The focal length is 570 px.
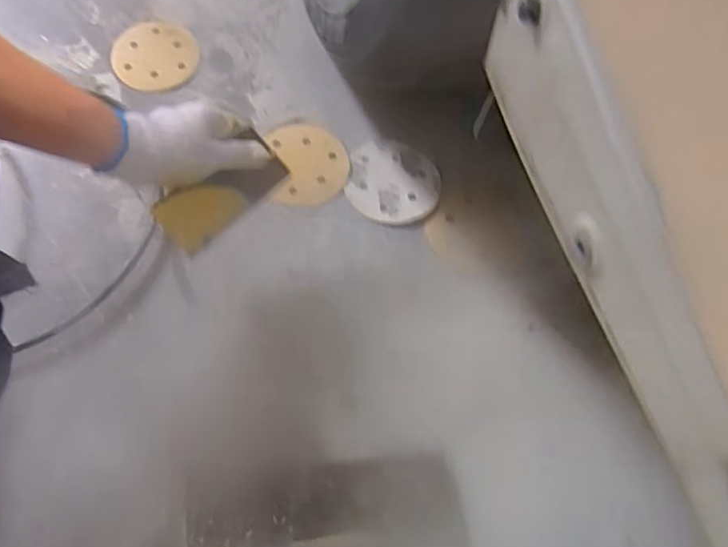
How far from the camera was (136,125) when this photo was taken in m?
0.468

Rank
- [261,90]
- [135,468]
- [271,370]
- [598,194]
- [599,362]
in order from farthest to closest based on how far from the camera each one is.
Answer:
[261,90] → [599,362] → [271,370] → [135,468] → [598,194]

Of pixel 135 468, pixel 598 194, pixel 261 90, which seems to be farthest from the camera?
pixel 261 90

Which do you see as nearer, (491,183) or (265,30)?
(491,183)

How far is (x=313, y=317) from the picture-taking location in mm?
648

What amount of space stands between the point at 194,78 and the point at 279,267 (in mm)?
295

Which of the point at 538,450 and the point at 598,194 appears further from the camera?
the point at 538,450

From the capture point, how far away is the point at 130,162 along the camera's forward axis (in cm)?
46.9

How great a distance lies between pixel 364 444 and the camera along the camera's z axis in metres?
0.595

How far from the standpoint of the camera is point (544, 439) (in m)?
0.630

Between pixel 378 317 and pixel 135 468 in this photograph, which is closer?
pixel 135 468

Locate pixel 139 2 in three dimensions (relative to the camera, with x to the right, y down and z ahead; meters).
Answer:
(-0.324, -0.394, 0.781)

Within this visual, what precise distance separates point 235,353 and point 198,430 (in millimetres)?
94

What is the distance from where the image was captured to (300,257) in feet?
2.189

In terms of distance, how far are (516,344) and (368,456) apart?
0.212 meters

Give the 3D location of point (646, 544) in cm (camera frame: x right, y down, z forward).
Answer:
(26.5, 26.3, 61.1)

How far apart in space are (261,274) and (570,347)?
1.154ft

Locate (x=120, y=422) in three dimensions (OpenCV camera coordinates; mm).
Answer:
(-254, 156, 554)

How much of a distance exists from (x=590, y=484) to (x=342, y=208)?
0.390m

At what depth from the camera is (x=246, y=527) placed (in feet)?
1.742

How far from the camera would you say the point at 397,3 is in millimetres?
548

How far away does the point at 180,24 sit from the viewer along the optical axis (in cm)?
77.6

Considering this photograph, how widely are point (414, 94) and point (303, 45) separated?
235mm
